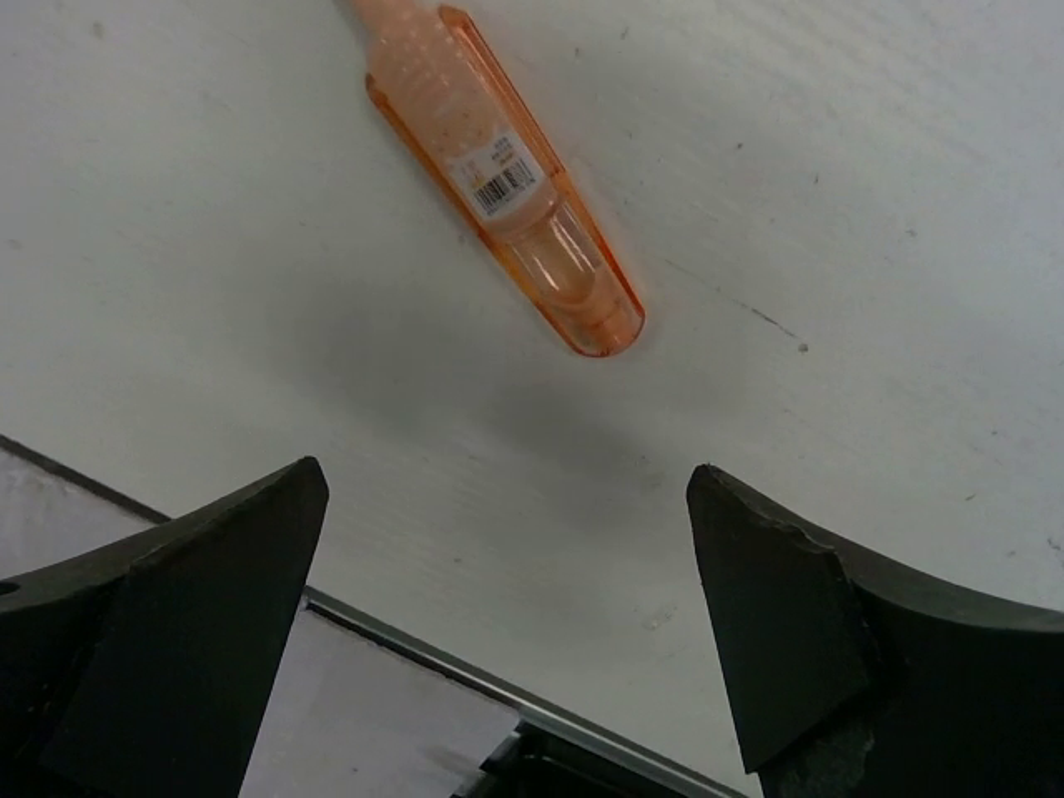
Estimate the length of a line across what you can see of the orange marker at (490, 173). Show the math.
Actual span: about 2.5 cm
Opposite edges: (451, 198), (546, 138)
Span in the image = sqrt((546 - 451)^2 + (198 - 138)^2) = 112 px
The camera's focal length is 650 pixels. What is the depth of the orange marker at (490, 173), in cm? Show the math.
Depth = focal length * actual span / span in the image = 650 * 2.5 / 112 = 14.5 cm
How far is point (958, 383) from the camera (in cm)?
16.4
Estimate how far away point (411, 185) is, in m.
0.16
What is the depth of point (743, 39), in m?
0.14
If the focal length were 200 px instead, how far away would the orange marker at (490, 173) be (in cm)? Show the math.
Depth = focal length * actual span / span in the image = 200 * 2.5 / 112 = 4.5 cm
